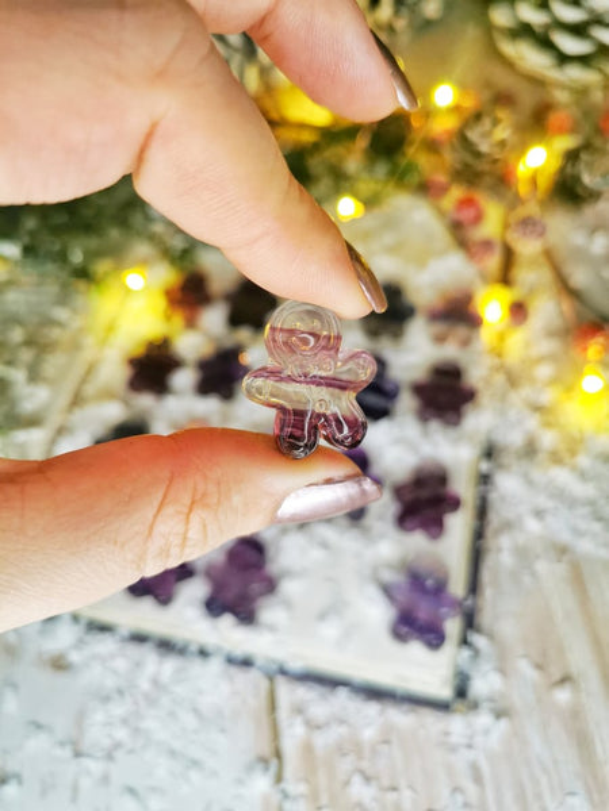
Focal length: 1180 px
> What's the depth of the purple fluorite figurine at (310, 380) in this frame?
16.0 cm
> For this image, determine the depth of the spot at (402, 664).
17.2 cm
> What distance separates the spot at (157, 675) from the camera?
17.2 cm
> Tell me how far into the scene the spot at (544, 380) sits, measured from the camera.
18.8 cm
